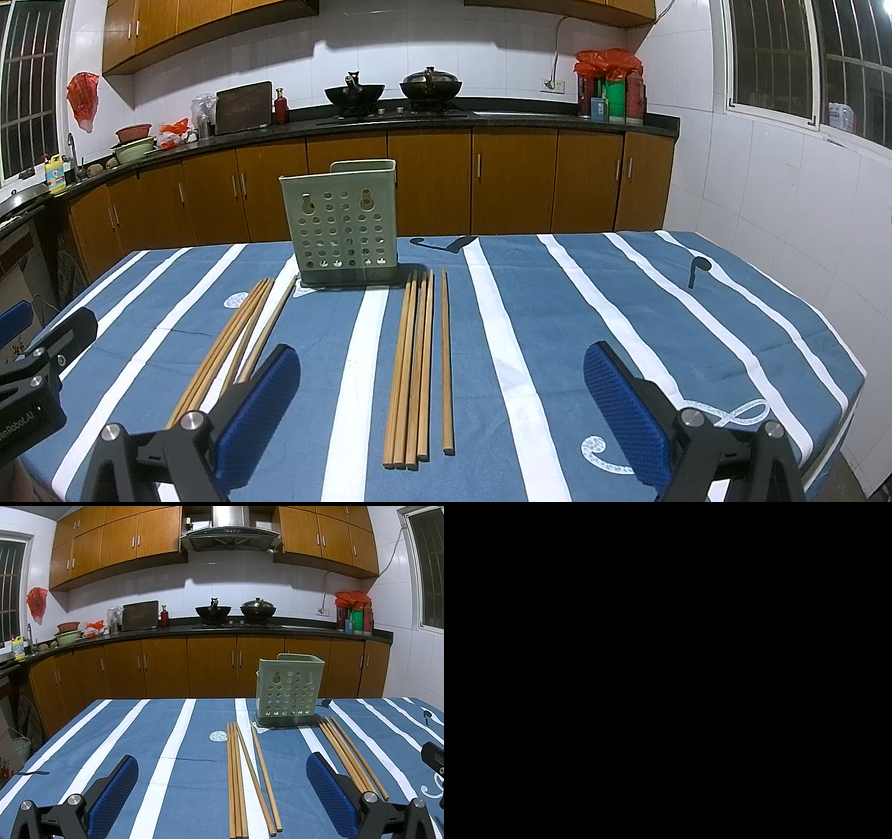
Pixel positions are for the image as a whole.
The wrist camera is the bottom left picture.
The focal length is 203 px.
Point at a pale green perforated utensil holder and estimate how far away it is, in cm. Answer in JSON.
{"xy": [290, 690], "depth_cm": 39.0}
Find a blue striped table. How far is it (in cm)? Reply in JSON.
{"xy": [164, 739], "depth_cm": 37.6}
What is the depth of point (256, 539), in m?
1.41
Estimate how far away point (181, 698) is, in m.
1.68
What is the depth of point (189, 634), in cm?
148.2
